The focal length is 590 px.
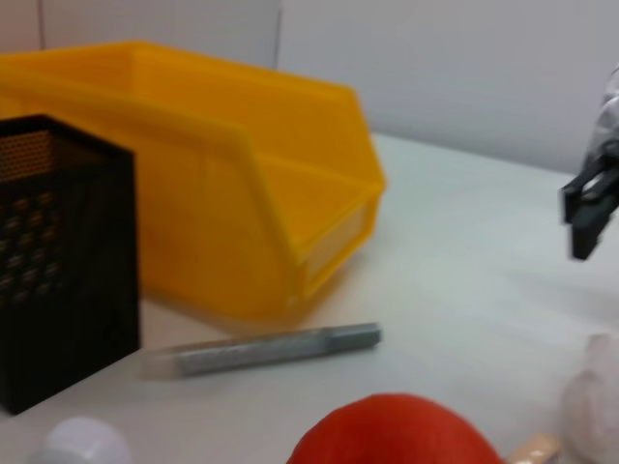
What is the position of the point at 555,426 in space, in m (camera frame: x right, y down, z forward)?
(0.124, 0.095, 0.294)

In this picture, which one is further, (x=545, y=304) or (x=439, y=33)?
(x=439, y=33)

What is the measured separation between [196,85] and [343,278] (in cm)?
17.8

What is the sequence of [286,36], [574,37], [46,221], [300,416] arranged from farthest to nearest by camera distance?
1. [286,36]
2. [574,37]
3. [300,416]
4. [46,221]

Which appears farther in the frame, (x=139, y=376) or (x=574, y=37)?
(x=574, y=37)

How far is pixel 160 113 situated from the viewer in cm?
29.7

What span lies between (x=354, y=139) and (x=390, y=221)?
0.124m

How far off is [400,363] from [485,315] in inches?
3.42

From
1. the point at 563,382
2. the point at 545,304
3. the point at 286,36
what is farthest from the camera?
the point at 286,36

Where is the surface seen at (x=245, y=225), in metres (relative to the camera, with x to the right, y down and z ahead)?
(-0.030, -0.005, 0.303)

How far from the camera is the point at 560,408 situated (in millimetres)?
307

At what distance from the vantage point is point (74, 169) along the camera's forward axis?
0.240 metres

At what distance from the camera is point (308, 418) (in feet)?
0.913

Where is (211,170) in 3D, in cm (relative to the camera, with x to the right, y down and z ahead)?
(-4.7, -3.2, 29.9)

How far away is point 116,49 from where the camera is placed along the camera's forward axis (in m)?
0.432

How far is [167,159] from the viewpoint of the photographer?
0.310 meters

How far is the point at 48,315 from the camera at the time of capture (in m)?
0.257

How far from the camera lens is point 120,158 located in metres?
0.256

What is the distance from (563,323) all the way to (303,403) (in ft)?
0.638

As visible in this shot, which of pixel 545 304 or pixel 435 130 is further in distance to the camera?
pixel 435 130

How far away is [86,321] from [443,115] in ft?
1.911

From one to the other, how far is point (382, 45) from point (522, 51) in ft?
0.542

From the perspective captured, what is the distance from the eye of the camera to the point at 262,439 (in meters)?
0.263
